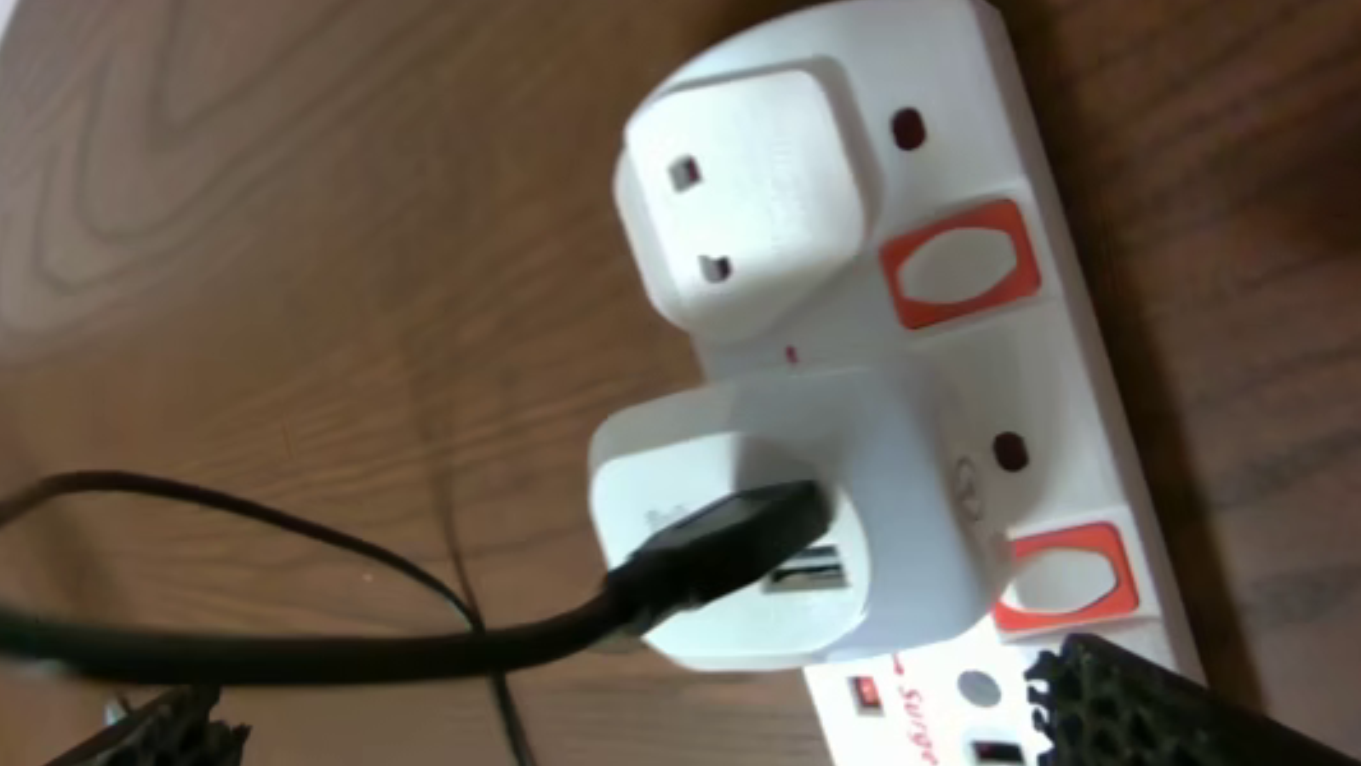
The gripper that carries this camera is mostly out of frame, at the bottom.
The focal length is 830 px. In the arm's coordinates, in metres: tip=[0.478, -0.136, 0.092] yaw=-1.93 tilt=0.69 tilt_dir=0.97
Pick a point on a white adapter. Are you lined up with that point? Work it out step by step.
White adapter: pixel (912, 519)
Going straight down, the gripper lands at: (778, 593)
Gap right in the image ≈ 0.019 m
Gap up in the image ≈ 0.016 m
Image right, in the arm's axes = (cos(yaw), sin(yaw)) = (cos(-1.93), sin(-1.93)) = (-0.352, -0.936)
Image up, in the arm's axes = (-sin(yaw), cos(yaw)) = (0.936, -0.352)
Move = gap right · image right + gap up · image up = 0.019 · (-0.352, -0.936) + 0.016 · (0.936, -0.352) = (0.008, -0.023) m
Goal = tip + move = (0.478, -0.136) + (0.008, -0.023) = (0.486, -0.159) m
Distance to move = √(0.008² + (-0.023)²) = 0.024 m
Lined up (within 0.02 m)? 0.024 ≥ 0.02, so no
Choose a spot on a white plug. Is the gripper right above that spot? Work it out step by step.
White plug: pixel (749, 159)
Going straight down, the gripper lands at: (778, 593)
Gap right in the image ≈ -0.023 m
Gap up in the image ≈ 0.064 m
Image right, in the arm's axes = (cos(yaw), sin(yaw)) = (cos(-1.93), sin(-1.93)) = (-0.352, -0.936)
Image up, in the arm's axes = (-sin(yaw), cos(yaw)) = (0.936, -0.352)
Move = gap right · image right + gap up · image up = -0.023 · (-0.352, -0.936) + 0.064 · (0.936, -0.352) = (0.068, -0.001) m
Goal = tip + move = (0.478, -0.136) + (0.068, -0.001) = (0.546, -0.137) m
Distance to move = √(0.068² + (-0.001)²) = 0.068 m
Lined up (within 0.02 m)? 0.068 ≥ 0.02, so no
